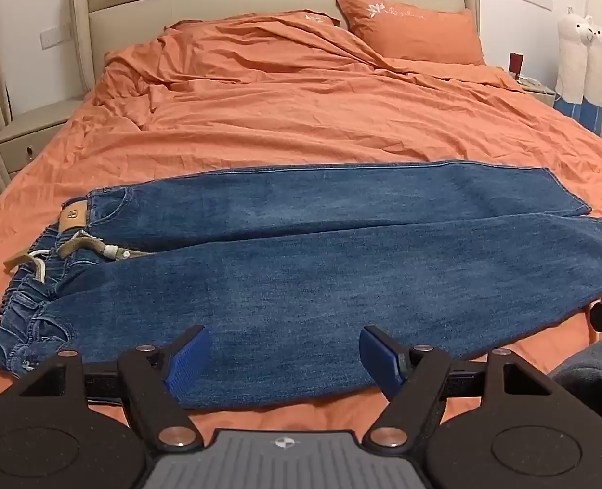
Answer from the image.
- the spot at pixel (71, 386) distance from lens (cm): 6.7
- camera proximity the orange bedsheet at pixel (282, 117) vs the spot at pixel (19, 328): spot at pixel (19, 328)
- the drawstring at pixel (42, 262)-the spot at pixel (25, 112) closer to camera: drawstring at pixel (42, 262)
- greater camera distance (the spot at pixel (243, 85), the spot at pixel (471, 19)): spot at pixel (471, 19)
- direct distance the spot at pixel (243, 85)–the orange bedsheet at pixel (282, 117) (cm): 26.3
